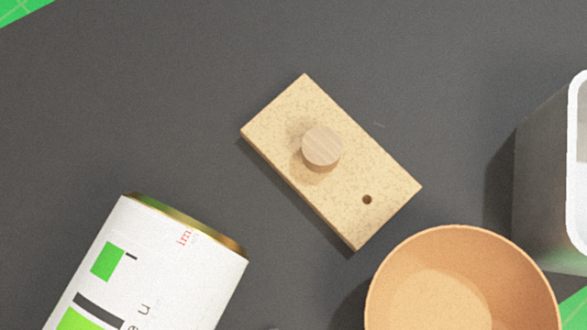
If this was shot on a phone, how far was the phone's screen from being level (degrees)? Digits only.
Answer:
14
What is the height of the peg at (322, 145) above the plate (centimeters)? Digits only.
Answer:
1.9
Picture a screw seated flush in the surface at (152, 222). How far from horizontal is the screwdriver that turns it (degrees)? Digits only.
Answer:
79
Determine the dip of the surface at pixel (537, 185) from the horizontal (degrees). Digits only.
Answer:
90
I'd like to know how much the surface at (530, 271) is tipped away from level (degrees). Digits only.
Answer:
81
